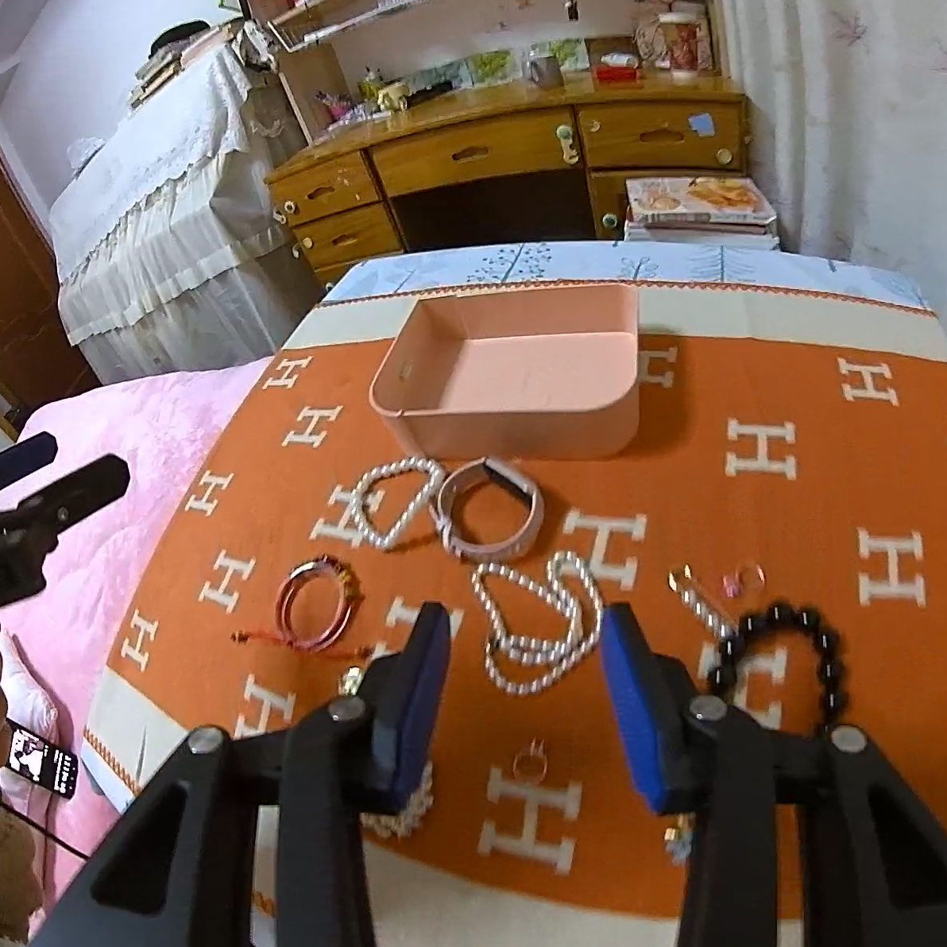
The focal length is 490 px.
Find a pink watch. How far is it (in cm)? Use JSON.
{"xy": [485, 470], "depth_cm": 30.3}
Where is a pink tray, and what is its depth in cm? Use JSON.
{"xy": [512, 373], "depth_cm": 36.2}
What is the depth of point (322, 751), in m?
0.064
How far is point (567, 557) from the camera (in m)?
0.268
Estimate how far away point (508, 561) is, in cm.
27.4
